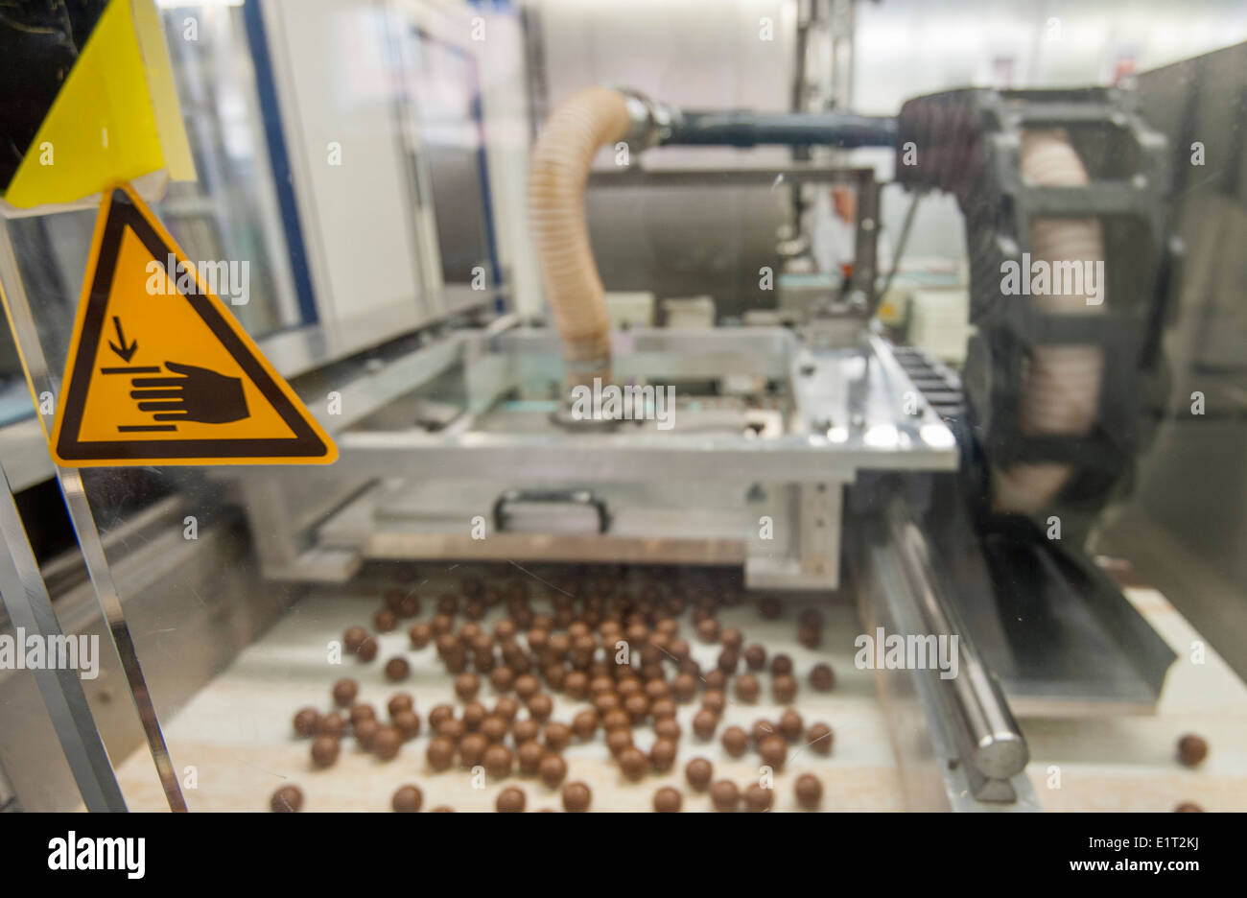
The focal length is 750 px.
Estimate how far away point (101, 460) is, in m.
0.267
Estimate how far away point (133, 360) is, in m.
0.258
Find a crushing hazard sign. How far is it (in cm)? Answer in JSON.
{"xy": [167, 366], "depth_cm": 25.9}
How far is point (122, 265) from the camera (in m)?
0.252
